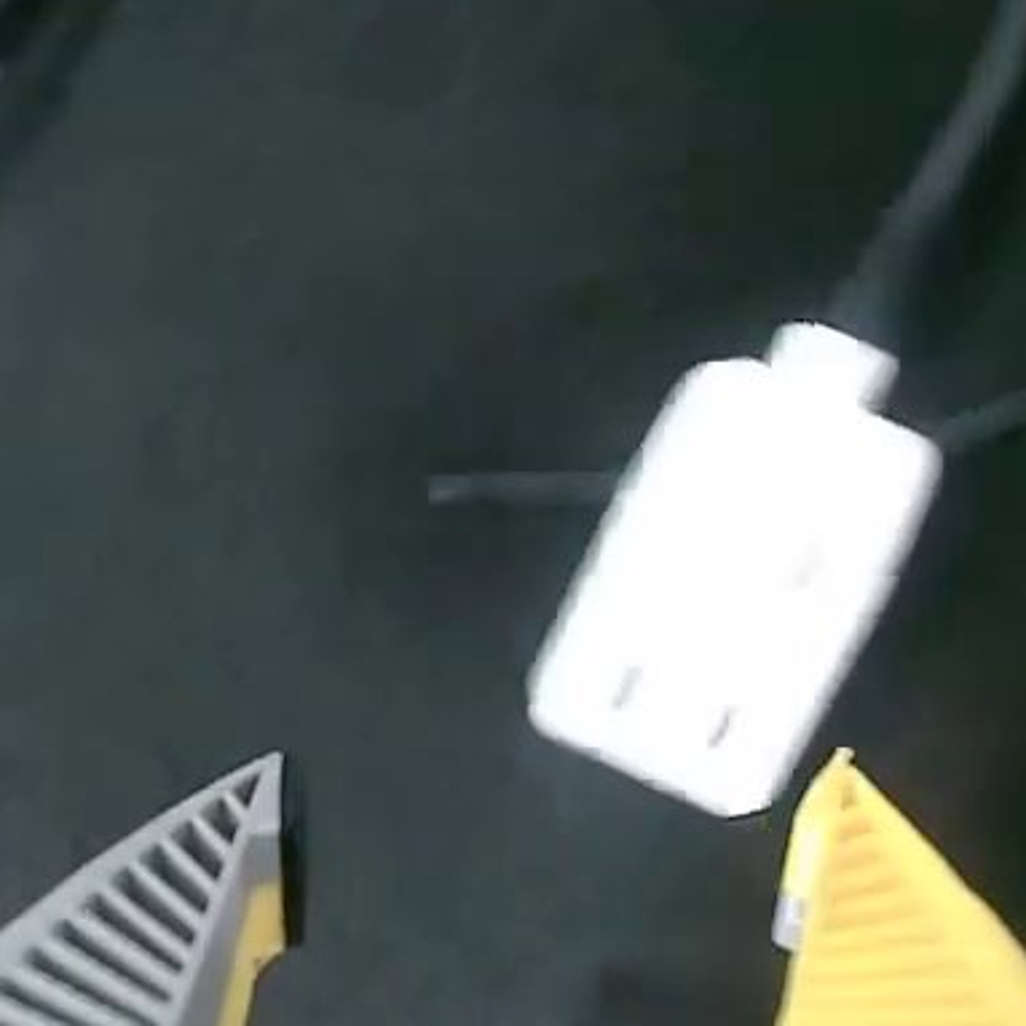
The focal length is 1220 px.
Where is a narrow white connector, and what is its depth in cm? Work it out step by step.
Position in the image: (735, 585)
Edge pixels: (642, 777), (851, 337)
Span in the image = √((851 - 642)² + (777 - 337)²) = 487 px
Physical span ≈ 5.7 cm
Depth = focal length × physical span / span in the image = 1220 × 5.7 / 487 = 14.3 cm
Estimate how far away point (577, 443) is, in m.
0.17
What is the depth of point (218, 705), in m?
0.17
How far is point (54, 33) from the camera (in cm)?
17.7
